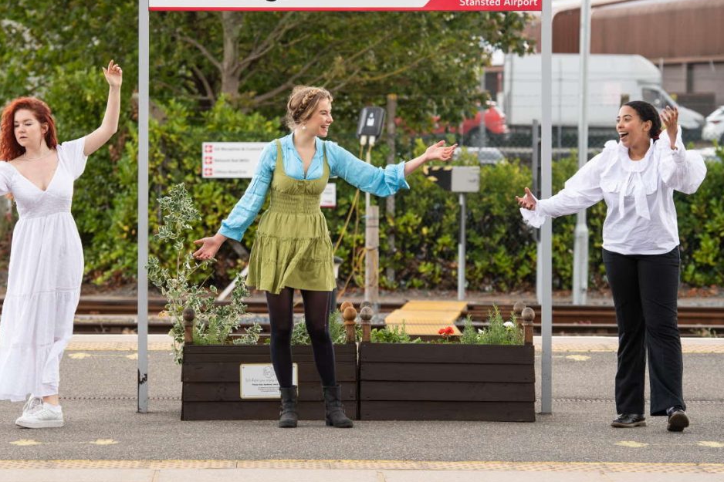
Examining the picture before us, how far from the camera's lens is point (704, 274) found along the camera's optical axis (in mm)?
28215

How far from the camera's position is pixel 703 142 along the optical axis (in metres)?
53.2

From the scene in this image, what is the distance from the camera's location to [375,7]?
12.1m

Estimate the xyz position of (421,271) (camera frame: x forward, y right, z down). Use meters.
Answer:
(27.70, 0.73, 0.37)

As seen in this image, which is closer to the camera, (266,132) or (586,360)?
(586,360)

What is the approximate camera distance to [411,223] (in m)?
27.8

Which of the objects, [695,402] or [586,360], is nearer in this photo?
[695,402]

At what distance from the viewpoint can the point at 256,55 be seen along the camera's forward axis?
28809 mm

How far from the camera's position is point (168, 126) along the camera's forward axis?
27544 mm

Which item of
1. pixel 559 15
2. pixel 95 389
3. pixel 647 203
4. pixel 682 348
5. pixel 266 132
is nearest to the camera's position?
pixel 647 203

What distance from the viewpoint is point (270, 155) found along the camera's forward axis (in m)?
11.4

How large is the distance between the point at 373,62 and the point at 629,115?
16737 mm

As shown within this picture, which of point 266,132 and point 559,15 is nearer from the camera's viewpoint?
point 266,132

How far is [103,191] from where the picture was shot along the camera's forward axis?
28.9 meters

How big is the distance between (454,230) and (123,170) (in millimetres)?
4150

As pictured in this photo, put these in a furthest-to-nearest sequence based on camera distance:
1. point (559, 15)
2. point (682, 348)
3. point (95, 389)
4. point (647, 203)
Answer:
point (559, 15) → point (682, 348) → point (95, 389) → point (647, 203)

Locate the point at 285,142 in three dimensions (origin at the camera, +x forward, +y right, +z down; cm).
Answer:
(1144, -39, -50)

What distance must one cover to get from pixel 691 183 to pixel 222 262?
1697 centimetres

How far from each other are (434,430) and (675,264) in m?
1.53

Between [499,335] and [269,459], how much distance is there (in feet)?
8.01

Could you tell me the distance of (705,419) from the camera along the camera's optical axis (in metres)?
12.2

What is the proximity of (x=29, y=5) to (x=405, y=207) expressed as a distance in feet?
18.5

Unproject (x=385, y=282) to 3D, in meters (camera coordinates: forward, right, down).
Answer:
(27.44, 0.29, 0.50)
